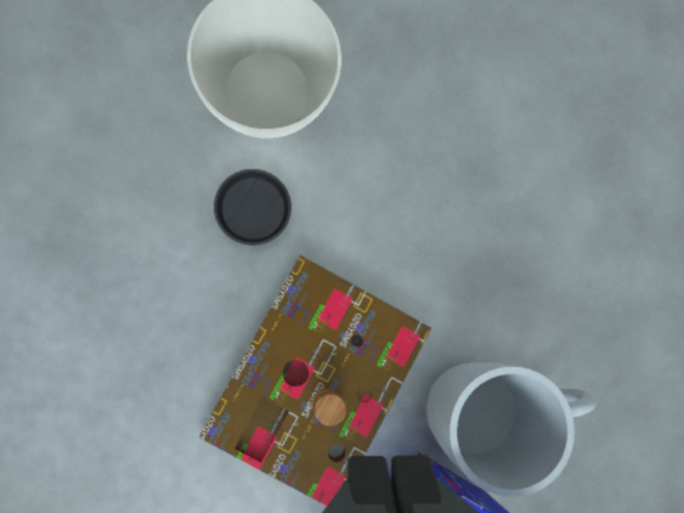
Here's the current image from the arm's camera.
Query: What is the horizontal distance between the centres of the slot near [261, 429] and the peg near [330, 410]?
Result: 5.0 cm
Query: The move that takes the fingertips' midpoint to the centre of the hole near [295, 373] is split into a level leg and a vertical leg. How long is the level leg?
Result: 1.8 cm
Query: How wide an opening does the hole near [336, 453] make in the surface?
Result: 1.3 cm
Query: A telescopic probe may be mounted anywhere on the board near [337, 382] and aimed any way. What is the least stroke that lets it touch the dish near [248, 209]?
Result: 2.1 cm
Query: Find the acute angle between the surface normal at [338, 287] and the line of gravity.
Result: 0°
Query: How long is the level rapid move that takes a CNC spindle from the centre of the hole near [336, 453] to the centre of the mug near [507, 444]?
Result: 10.8 cm
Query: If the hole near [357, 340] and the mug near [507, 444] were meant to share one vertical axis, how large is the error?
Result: 10.4 cm
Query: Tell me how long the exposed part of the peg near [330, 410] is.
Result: 3.0 cm
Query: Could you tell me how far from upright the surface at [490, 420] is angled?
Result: 90°
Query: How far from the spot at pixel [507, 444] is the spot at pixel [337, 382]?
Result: 13.5 cm
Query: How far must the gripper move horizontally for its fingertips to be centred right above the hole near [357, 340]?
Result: 3.6 cm
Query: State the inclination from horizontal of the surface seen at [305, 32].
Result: 76°
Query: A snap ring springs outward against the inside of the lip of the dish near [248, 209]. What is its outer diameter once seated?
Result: 5.3 cm
